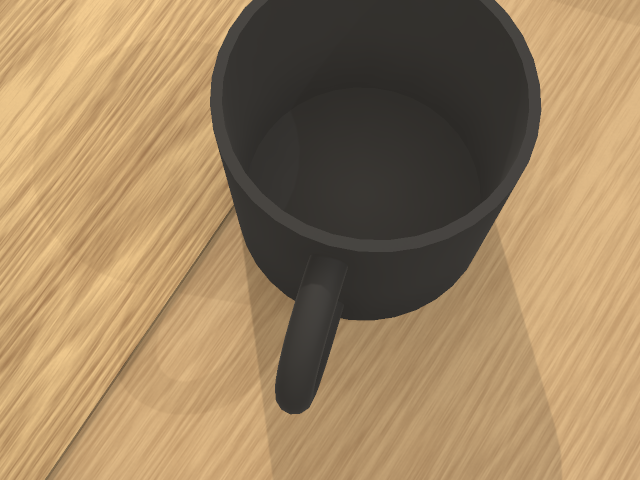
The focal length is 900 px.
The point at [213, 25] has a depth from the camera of thirty-one centimetres.
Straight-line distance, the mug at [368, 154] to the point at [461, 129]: three centimetres.
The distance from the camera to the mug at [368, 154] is thirty centimetres.
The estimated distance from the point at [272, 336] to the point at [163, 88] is nine centimetres.
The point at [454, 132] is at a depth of thirty centimetres.
